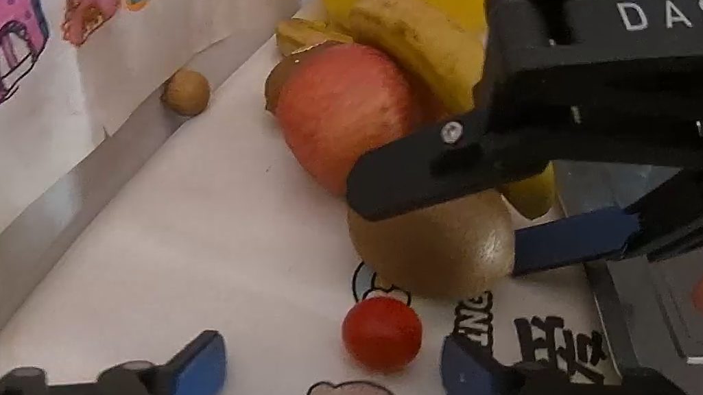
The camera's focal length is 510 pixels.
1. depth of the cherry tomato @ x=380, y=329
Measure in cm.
Roughly 15.8 cm from the viewpoint.
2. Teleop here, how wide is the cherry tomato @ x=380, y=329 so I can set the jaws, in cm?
Close to 2.5 cm.
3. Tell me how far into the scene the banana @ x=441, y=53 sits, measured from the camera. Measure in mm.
191 mm, roughly.
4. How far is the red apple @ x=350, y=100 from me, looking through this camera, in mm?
201 mm.
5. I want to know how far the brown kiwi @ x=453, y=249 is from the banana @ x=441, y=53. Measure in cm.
7.8 cm
